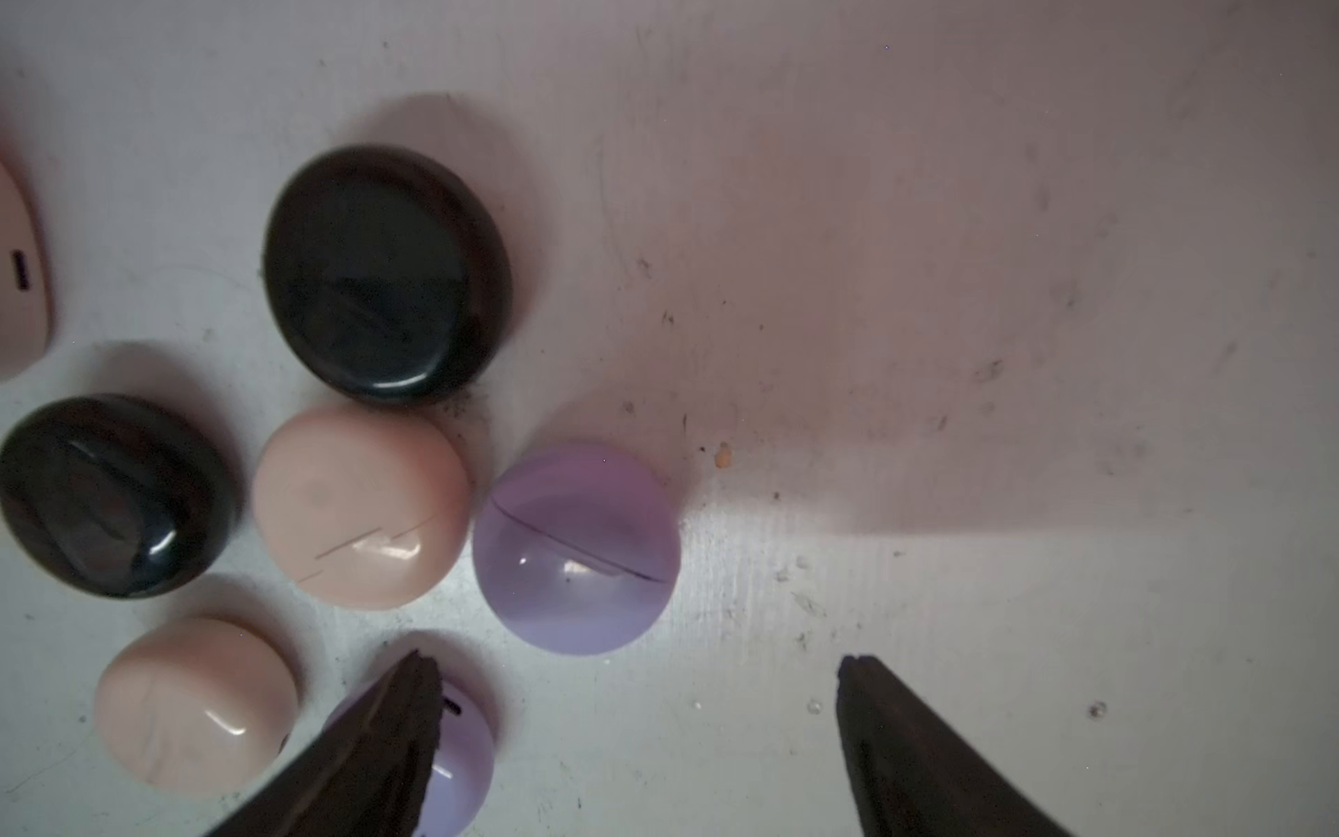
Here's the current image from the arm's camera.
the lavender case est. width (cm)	4.7
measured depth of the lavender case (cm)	10.1
